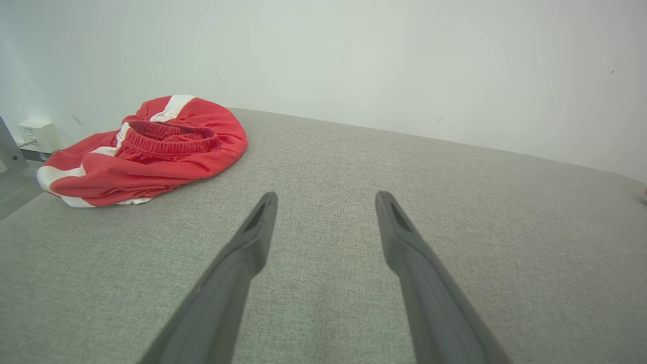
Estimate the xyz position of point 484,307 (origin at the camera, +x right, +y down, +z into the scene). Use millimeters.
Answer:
(133, 96, 198)

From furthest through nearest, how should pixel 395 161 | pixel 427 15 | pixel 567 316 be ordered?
pixel 427 15 → pixel 395 161 → pixel 567 316

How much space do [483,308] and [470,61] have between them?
590 millimetres

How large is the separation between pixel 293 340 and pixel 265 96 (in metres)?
0.604

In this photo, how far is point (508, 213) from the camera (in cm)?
28.9

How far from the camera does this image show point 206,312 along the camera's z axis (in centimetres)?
5.9

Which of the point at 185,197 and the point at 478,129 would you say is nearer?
the point at 185,197

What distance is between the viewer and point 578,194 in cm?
35.4

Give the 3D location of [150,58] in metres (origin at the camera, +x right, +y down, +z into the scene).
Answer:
(-0.439, -0.339, 0.601)

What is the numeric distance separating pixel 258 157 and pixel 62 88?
0.773m

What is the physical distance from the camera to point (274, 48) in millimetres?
578

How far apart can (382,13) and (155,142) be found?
0.536 metres

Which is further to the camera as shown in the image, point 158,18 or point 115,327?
point 158,18

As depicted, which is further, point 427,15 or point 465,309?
point 427,15

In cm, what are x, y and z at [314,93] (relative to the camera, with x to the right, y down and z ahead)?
(-2.4, -25.4, 63.0)

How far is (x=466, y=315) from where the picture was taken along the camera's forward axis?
59 millimetres

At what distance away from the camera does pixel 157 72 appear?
0.620 meters

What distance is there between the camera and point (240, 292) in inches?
2.84

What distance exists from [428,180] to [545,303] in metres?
0.174

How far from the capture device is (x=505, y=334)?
0.182 m

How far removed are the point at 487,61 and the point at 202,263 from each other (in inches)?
28.02

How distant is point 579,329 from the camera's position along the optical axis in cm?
19.1

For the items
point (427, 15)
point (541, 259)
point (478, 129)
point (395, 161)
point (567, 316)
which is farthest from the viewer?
point (478, 129)
